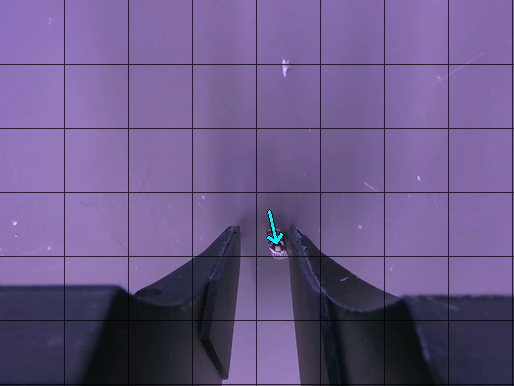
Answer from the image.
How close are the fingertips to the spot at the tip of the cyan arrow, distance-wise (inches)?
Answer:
0.3
